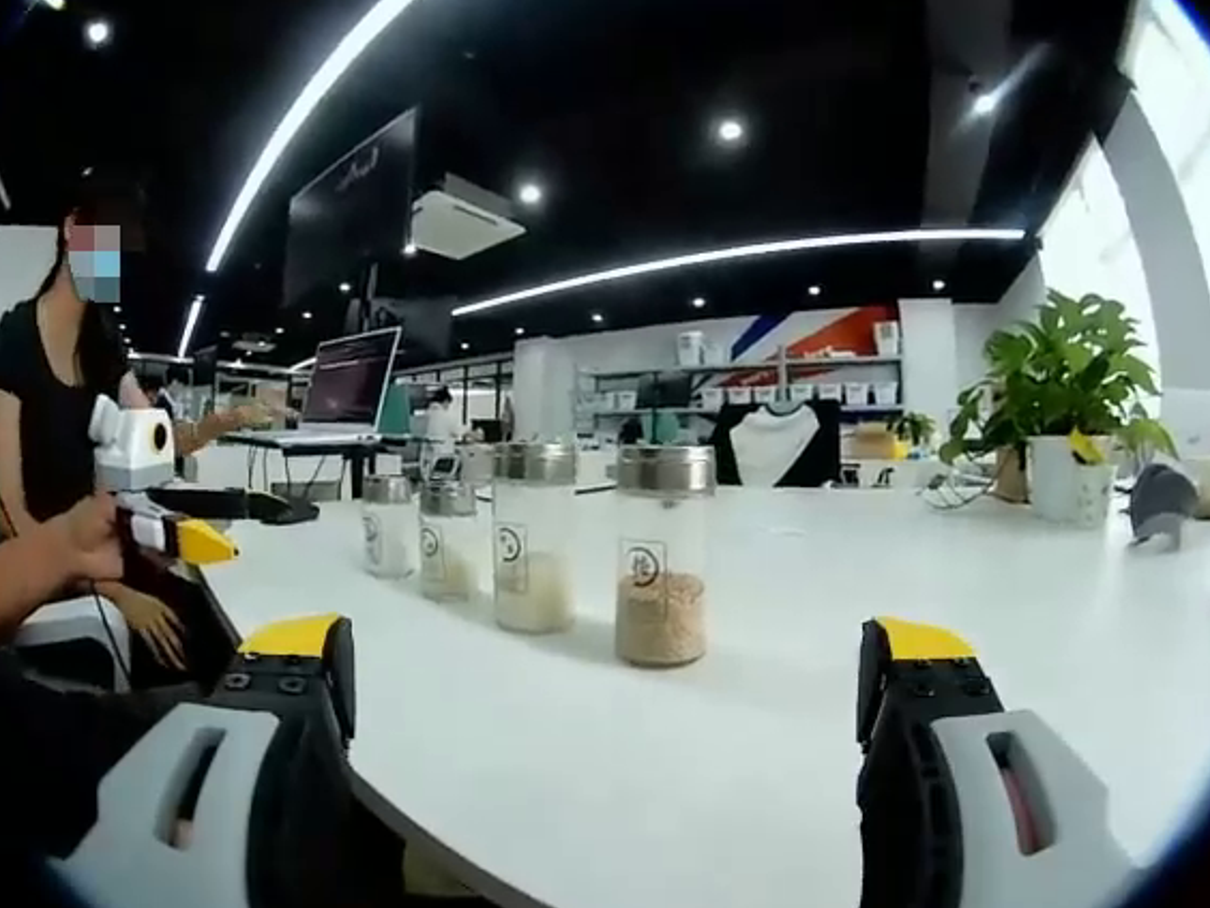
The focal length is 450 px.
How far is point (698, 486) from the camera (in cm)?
22.3
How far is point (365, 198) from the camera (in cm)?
81.6
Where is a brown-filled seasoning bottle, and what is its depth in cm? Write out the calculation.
Position in the image: (666, 557)
Endpoints: (618, 555), (703, 556)
Apparent size = √((703 - 618)² + (556 - 555)²) = 85 px
Actual size ≈ 4.4 cm
Depth = focal length × actual size / apparent size = 450 × 4.4 / 85 = 23.3 cm
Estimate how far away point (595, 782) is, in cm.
12.4
